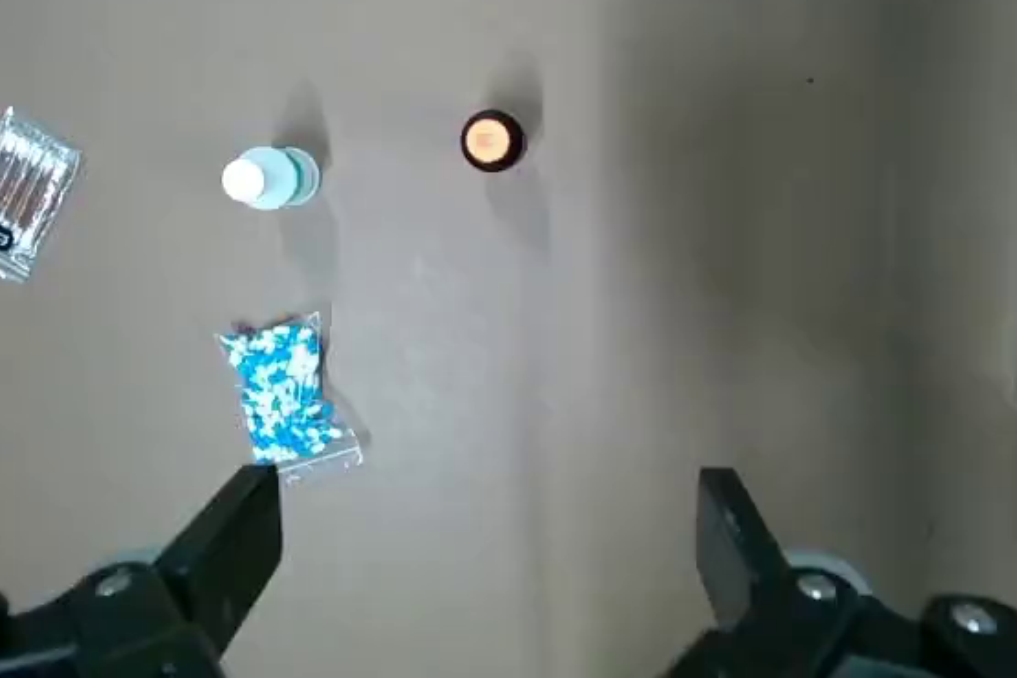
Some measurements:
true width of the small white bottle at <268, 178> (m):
0.045
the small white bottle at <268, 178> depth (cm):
49.7
